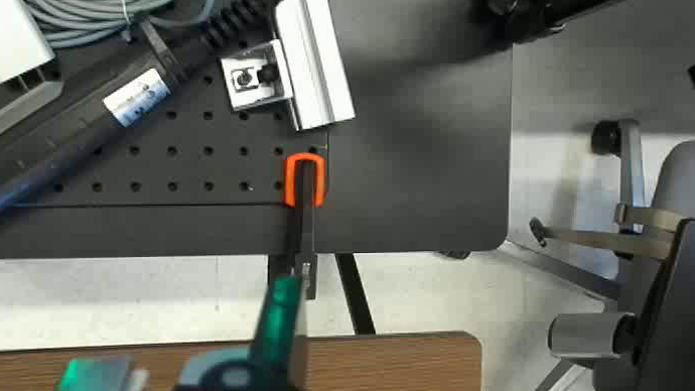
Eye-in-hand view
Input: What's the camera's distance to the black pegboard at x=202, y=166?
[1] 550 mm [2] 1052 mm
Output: [1] 550 mm
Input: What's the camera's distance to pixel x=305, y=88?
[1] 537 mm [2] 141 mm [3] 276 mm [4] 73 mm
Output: [1] 537 mm
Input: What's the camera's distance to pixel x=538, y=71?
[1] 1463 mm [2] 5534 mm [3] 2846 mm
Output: [1] 1463 mm
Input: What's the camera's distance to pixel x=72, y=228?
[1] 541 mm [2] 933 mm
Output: [1] 541 mm
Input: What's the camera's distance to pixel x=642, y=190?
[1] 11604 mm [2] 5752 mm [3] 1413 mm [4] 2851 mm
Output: [3] 1413 mm
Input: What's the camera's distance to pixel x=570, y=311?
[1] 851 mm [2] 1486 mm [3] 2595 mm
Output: [2] 1486 mm
